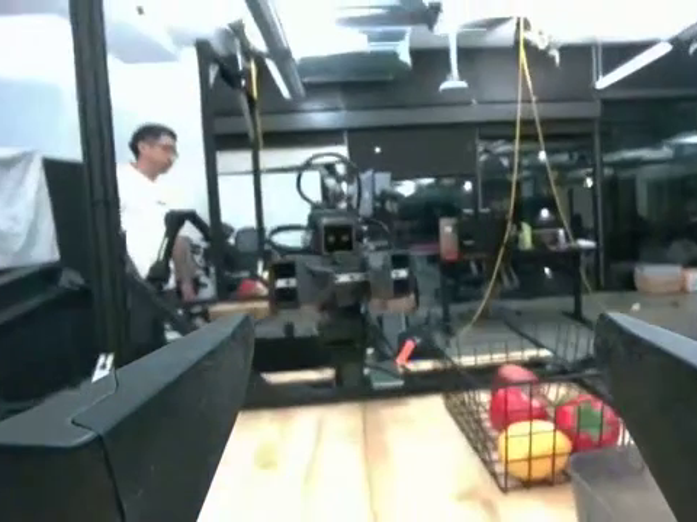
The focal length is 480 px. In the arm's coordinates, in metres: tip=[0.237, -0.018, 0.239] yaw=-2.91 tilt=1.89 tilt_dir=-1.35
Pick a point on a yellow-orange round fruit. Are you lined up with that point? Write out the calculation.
Yellow-orange round fruit: at (533, 447)
Going straight down, the gripper lands: below the image
Gap right in the image: about 0.127 m
Gap up in the image: about 0.374 m
Image right, in the arm's axes = (cos(yaw), sin(yaw)) = (cos(-2.91), sin(-2.91)) = (-0.973, -0.230)
Image up, in the arm's axes = (-sin(yaw), cos(yaw)) = (0.230, -0.973)
Move = gap right * image right + gap up * image up = 0.127 * (-0.973, -0.230) + 0.374 * (0.230, -0.973) = (-0.038, -0.393) m
Target = tip + move = (0.237, -0.018) + (-0.038, -0.393) = (0.199, -0.411) m
Length of the move = sqrt((-0.038)^2 + (-0.393)^2) = 0.395 m
Lined up (within 0.02 m)? 0.395 >= 0.02, so no
